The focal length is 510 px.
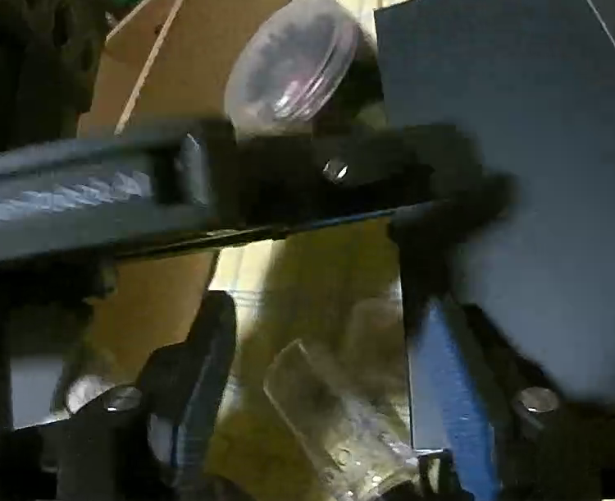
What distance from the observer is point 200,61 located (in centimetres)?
32.3

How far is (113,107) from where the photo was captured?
501mm

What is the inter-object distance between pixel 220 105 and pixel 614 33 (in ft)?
0.87

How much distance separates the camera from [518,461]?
0.07m

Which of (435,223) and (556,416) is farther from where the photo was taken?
(435,223)

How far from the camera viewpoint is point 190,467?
3.10 inches

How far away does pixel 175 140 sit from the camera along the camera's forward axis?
0.253ft

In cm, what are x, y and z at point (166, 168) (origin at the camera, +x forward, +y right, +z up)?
(7.9, -2.3, 1.3)

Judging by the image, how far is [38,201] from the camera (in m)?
0.08

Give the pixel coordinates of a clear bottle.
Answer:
[339, 431]

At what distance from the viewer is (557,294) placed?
4.83 inches

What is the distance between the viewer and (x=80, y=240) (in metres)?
0.08

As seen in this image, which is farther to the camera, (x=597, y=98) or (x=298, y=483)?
(x=298, y=483)

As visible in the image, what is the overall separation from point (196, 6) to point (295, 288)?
213mm

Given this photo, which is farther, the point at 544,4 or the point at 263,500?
the point at 263,500

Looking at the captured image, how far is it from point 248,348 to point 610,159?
203mm

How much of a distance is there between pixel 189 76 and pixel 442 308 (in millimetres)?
265

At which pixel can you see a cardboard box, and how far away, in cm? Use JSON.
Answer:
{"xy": [166, 45], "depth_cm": 30.2}

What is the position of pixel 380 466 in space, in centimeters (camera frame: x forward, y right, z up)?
(17.6, 2.6, -8.2)
